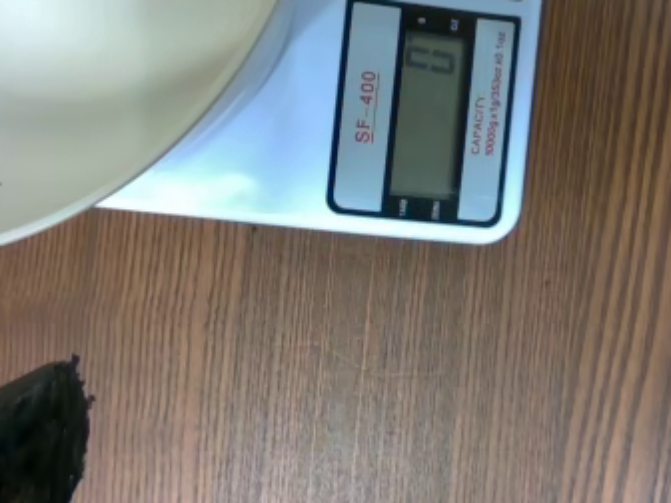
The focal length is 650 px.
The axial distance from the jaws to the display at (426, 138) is 4.6 inches.
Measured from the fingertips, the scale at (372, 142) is 4.6 inches away.
